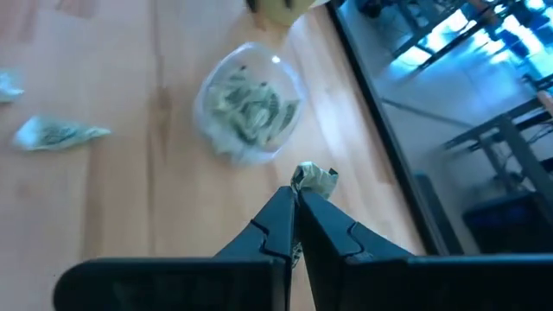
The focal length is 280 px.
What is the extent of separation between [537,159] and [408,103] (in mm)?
1056

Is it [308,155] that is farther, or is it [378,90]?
[378,90]

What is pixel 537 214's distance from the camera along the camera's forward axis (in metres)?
1.913

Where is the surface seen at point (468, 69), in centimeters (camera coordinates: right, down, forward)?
(257.0, -111.8, 369.6)

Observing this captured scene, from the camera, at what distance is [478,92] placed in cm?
362.5

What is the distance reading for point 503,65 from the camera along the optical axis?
11.287ft

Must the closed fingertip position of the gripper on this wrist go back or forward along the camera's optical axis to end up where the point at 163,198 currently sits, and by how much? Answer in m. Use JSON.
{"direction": "forward", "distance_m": 0.124}

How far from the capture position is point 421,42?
318.0cm

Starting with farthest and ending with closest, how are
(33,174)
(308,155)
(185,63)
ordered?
(308,155) > (185,63) > (33,174)

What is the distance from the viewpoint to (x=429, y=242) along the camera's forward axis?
39.1cm

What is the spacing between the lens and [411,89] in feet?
9.509

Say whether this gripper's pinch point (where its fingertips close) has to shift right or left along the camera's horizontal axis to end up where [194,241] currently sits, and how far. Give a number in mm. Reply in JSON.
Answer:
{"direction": "left", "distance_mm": 76}

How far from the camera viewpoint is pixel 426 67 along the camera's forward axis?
344.6cm

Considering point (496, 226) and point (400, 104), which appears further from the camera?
point (400, 104)

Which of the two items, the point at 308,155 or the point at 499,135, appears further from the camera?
the point at 499,135

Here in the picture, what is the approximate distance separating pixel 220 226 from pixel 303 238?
0.167 meters

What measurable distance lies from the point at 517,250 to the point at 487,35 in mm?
2666

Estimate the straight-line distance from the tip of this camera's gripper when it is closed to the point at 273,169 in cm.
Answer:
20.3

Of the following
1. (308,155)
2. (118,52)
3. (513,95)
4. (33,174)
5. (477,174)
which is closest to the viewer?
(33,174)

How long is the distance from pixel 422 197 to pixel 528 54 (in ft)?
12.681

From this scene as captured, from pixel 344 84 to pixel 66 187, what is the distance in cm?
41.8

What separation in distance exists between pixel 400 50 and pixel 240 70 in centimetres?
327.4

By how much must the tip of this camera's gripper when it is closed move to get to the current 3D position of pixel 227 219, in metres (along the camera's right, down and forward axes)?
(-0.053, 0.041, 0.146)

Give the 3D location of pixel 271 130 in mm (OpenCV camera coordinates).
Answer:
(-3, -24, 291)

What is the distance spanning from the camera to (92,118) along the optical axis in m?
0.230

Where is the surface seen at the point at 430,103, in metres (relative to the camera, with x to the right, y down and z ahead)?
(1.670, -0.543, 2.997)

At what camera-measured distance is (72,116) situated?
223 millimetres
